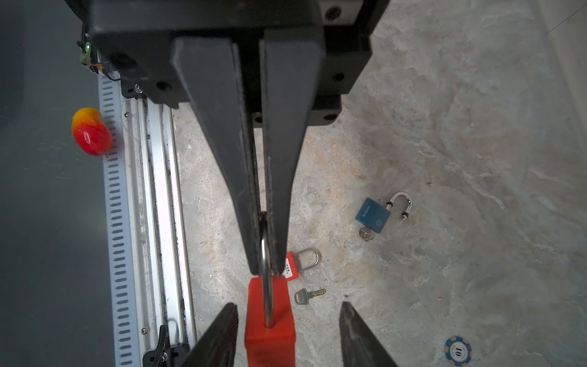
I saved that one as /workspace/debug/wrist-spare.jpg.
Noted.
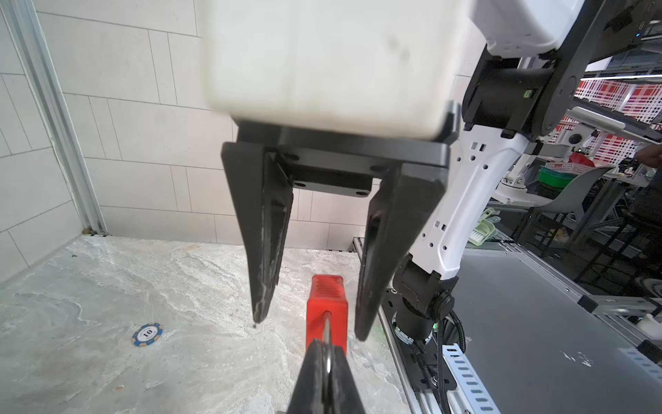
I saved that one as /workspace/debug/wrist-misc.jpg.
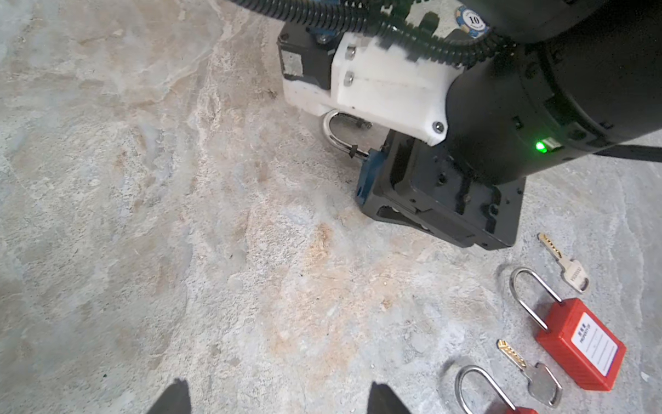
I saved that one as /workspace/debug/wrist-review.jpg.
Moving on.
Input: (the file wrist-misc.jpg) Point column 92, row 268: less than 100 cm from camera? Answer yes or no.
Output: yes
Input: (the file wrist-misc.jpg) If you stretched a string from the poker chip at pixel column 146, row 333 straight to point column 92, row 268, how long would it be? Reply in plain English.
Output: Close to 24.6 cm.
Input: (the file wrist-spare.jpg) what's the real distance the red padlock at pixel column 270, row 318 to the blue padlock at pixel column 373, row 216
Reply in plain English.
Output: 29.9 cm or so.
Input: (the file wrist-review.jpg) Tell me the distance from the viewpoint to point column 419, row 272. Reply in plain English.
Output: Approximately 28.7 cm.
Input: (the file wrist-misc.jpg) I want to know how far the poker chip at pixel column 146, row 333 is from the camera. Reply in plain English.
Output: Approximately 38.3 cm.
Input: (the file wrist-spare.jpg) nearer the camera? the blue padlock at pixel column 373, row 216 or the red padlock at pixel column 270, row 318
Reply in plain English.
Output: Pretty sure it's the red padlock.
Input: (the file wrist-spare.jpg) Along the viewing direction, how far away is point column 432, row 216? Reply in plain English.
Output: Approximately 35.3 cm.
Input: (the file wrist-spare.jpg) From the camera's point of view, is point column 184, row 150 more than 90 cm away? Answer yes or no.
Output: no
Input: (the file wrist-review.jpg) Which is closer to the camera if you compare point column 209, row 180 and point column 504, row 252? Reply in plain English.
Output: Point column 209, row 180, by the look of it.
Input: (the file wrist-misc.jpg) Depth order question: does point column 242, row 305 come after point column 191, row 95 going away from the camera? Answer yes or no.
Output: no
